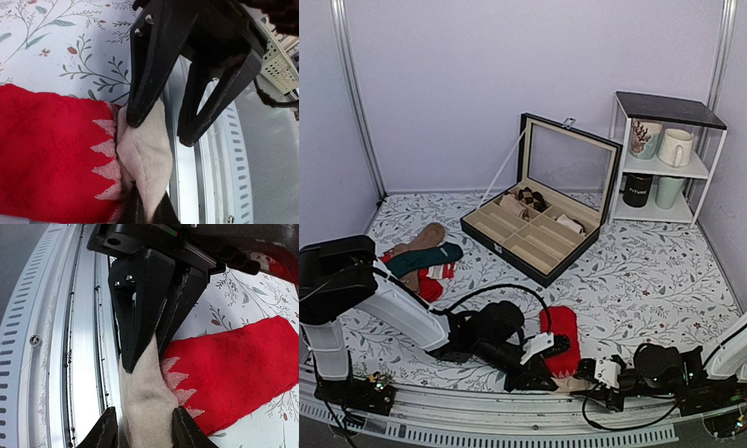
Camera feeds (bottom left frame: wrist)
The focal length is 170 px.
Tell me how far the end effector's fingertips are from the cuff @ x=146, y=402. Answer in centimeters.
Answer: 0.9
